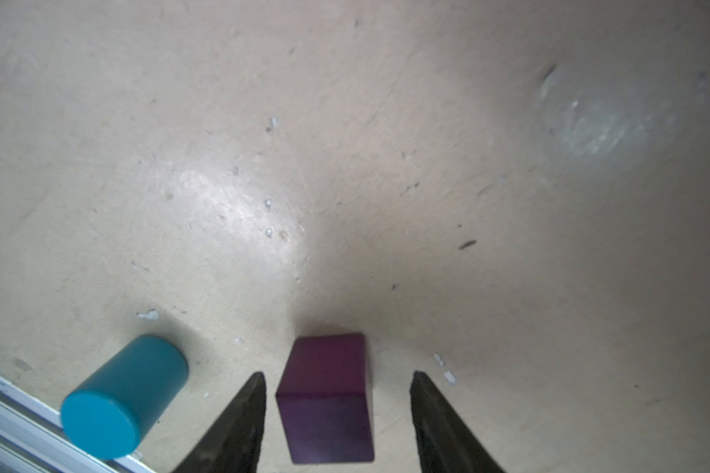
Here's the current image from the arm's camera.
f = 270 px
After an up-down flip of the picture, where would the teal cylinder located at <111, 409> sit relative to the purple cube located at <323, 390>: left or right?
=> left
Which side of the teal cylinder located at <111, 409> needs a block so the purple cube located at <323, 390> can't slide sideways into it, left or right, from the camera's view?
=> right
